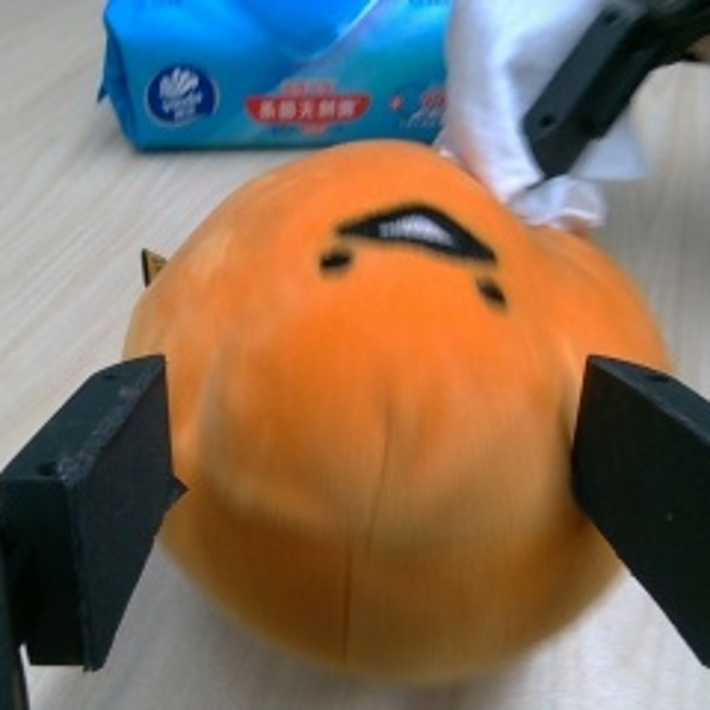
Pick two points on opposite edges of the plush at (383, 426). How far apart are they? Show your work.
Physical size ≈ 8.4 cm
Opposite edges: (264, 635), (507, 212)
Apparent size = √((507 − 264)² + (635 − 212)²) = 488 px
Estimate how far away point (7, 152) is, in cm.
34.3
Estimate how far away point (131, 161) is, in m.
0.33
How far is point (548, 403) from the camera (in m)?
0.10
